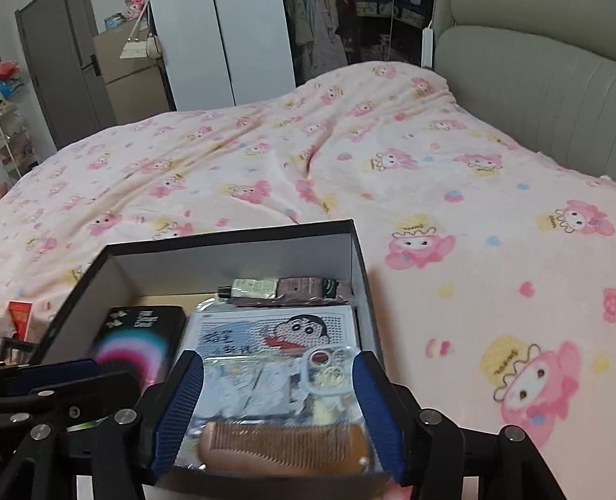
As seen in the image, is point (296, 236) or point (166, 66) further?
point (166, 66)

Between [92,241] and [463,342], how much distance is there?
613 millimetres

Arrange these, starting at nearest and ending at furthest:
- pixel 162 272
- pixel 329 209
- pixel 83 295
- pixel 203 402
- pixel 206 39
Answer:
pixel 203 402, pixel 83 295, pixel 162 272, pixel 329 209, pixel 206 39

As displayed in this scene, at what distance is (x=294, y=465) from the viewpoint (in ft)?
0.559

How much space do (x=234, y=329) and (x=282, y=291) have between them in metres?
0.065

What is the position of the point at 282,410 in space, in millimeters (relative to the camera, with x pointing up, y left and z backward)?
(-120, 17, -207)

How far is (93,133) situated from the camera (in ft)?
6.783

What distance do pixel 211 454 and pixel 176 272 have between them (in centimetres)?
21.9

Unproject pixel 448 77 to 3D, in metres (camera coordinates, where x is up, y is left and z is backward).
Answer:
(0.601, -0.496, -0.866)

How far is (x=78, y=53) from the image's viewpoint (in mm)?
1593

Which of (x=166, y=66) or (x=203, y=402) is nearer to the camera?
(x=203, y=402)

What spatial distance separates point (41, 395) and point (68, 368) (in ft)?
0.201

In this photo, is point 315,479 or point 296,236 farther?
point 296,236

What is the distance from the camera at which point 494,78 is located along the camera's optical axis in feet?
2.084

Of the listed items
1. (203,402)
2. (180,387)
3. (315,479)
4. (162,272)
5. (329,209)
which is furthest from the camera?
(329,209)

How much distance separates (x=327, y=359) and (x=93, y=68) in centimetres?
274.4

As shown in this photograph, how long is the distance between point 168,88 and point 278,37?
757 mm

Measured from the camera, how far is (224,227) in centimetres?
46.7

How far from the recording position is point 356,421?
0.651ft

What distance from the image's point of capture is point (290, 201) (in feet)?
1.625

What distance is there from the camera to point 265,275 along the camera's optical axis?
13.43 inches

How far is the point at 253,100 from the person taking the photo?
1.716 meters

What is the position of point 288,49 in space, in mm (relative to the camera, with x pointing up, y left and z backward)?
(1173, 85, -1524)
